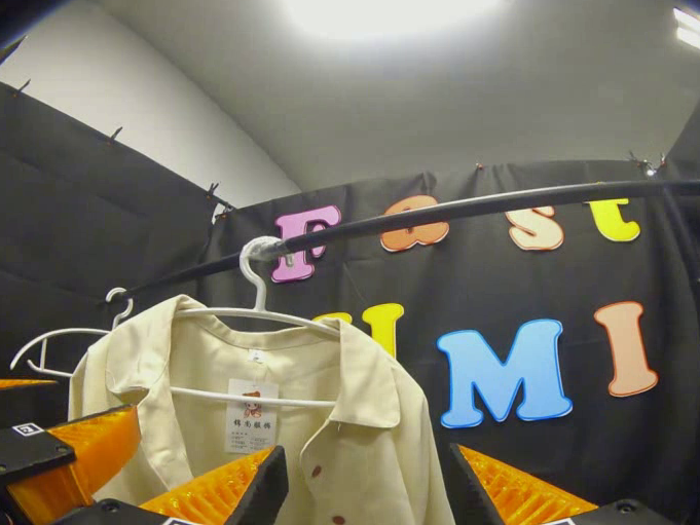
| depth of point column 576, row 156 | 2.186m |
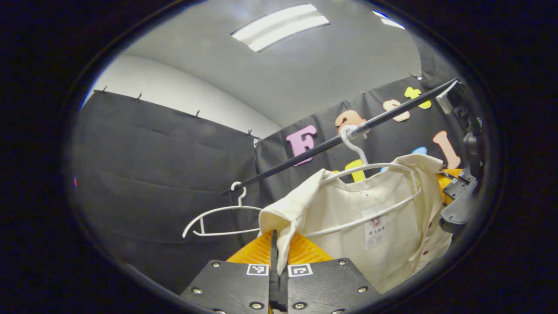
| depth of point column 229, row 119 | 1.808m |
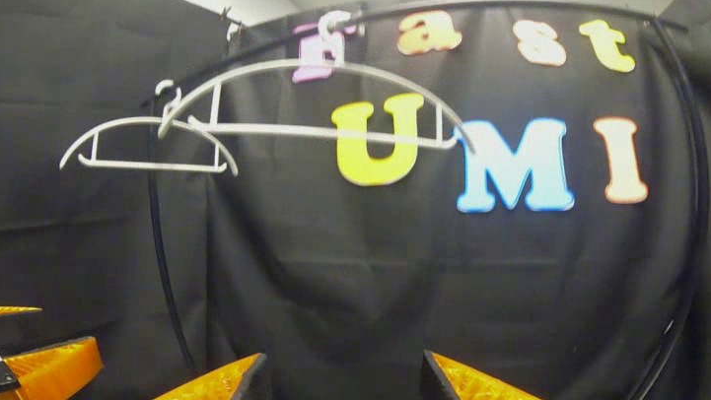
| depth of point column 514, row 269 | 0.767m |
